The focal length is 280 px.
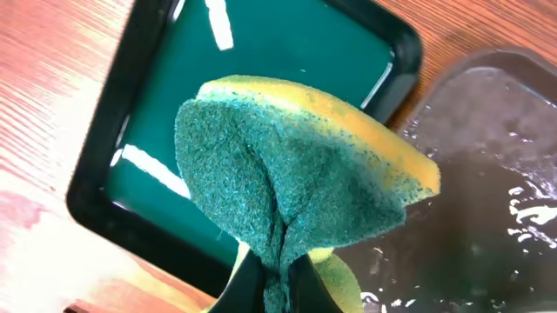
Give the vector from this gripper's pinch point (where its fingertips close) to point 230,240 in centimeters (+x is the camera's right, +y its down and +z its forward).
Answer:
(-4.8, 4.9, 18.4)

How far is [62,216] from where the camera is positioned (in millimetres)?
295

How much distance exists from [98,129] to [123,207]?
0.295 feet

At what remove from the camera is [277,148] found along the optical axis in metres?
0.08

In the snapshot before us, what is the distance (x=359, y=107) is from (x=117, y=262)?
29.8 centimetres

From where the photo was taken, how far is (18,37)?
9.51 inches

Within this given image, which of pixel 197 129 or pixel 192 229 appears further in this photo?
pixel 192 229

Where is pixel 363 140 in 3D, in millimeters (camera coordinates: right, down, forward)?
(21, -4, 72)

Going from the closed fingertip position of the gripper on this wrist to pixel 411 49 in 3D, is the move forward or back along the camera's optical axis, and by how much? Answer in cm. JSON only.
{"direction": "forward", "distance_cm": 9.2}

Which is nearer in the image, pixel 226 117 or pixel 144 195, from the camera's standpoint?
pixel 226 117

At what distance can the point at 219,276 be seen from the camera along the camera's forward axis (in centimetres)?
27.8

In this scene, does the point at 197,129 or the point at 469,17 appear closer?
the point at 197,129

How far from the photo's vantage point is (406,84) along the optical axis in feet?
0.62

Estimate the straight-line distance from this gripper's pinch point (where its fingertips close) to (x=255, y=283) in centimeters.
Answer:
2.8

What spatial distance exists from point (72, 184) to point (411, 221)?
29.7 cm

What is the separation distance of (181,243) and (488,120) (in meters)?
0.30

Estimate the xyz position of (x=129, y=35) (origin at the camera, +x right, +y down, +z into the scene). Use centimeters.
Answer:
(-10.5, -8.5, 19.5)

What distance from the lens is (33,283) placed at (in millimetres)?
328

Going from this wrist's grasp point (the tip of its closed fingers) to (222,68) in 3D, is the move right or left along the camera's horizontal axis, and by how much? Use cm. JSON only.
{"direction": "left", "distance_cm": 4.6}

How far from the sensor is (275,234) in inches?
3.01

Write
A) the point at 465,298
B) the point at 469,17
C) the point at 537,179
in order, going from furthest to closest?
the point at 465,298, the point at 537,179, the point at 469,17

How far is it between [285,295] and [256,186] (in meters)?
0.03

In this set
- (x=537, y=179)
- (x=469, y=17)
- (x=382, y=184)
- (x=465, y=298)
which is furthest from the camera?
(x=465, y=298)

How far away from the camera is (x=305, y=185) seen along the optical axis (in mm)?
75

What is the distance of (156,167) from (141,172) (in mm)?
17

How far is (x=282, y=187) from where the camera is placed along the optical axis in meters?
0.08

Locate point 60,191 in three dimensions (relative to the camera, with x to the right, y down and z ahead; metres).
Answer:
(-0.223, 0.035, 0.285)
